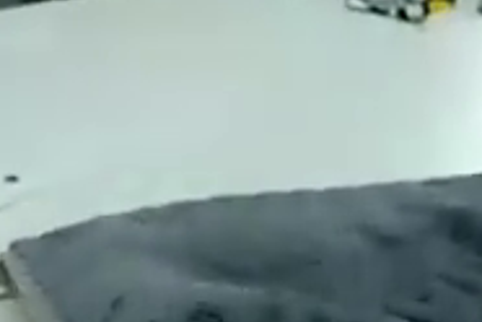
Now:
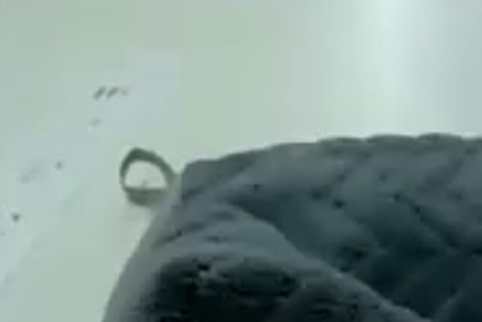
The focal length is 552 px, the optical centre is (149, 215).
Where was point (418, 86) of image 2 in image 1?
[424, 158]
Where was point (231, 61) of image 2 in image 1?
[309, 106]
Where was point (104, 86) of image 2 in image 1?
[217, 91]
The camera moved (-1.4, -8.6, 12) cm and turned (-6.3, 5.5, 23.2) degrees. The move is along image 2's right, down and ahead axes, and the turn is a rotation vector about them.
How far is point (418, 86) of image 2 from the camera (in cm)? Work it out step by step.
Same point in image 1: (424, 158)
Lens distortion: too large to triangulate
Depth: about 26.6 cm
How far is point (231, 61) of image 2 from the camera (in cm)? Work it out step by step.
Same point in image 1: (309, 106)
Lens distortion: too large to triangulate
Depth: about 34.3 cm
